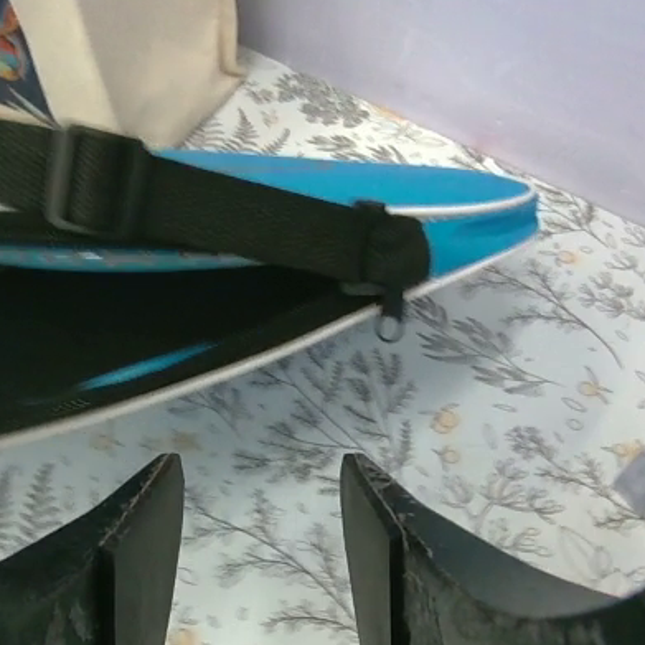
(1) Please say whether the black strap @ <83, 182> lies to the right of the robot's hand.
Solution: no
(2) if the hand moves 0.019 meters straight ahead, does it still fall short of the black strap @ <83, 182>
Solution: yes
